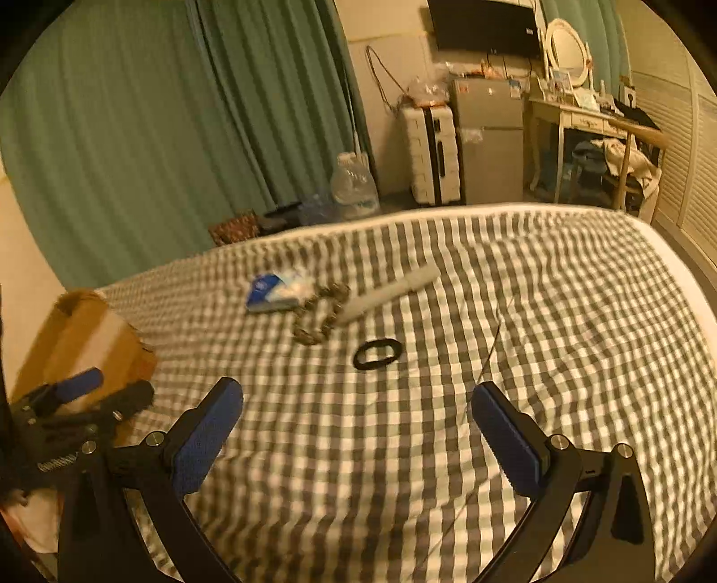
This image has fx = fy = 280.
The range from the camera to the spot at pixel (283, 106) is 149.1cm.
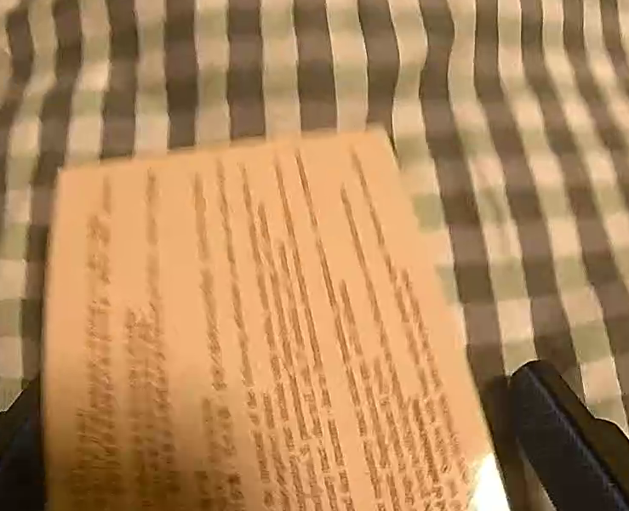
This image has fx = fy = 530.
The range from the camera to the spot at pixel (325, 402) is 8.1cm.
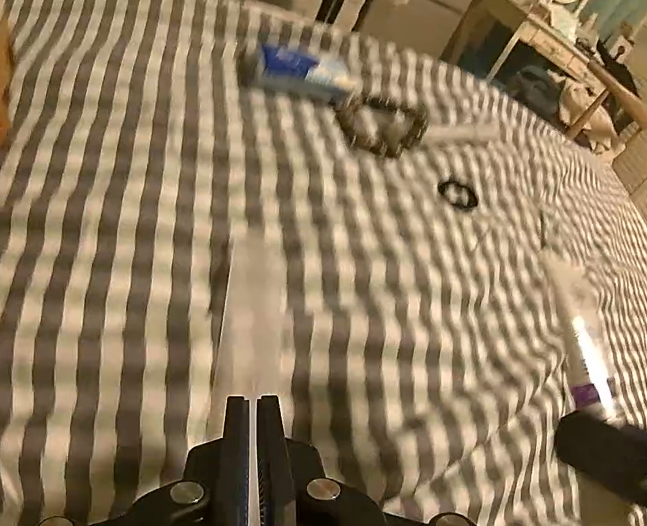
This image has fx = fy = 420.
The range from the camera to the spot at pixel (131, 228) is 19.1cm.
